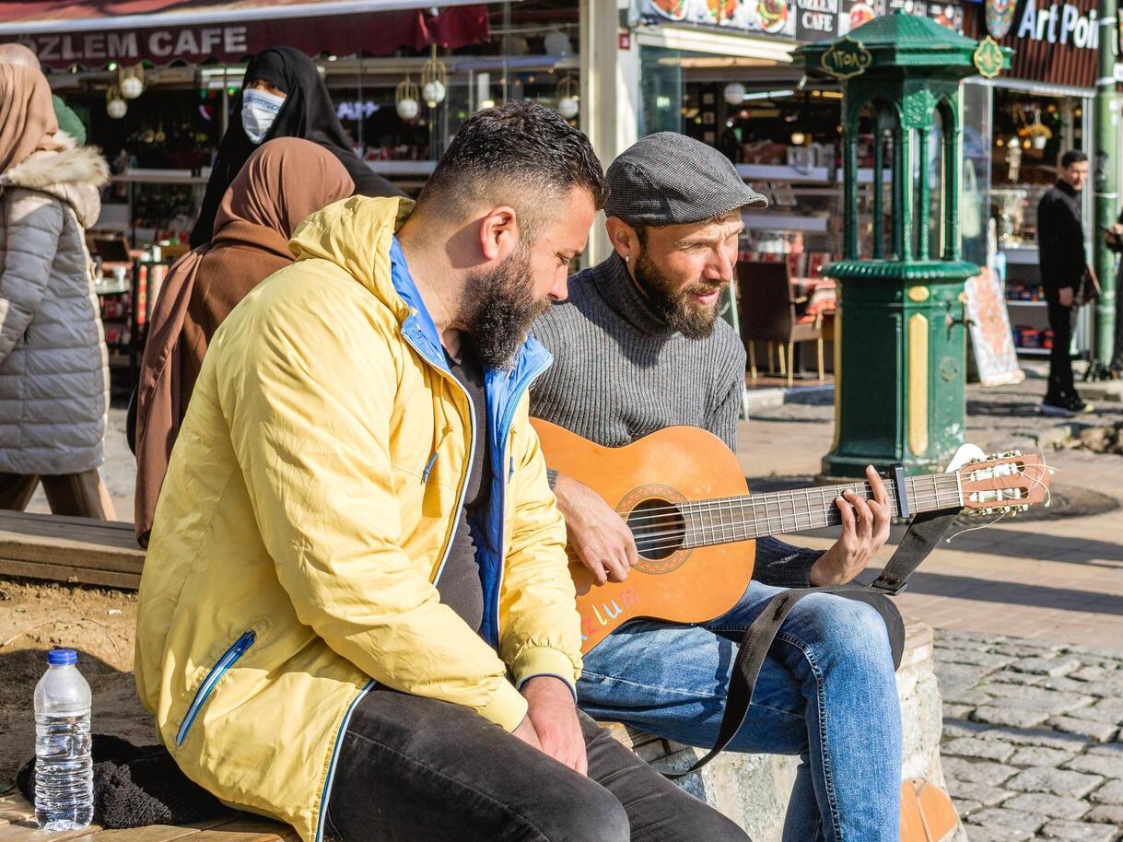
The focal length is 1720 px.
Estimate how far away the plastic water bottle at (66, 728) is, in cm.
279.7
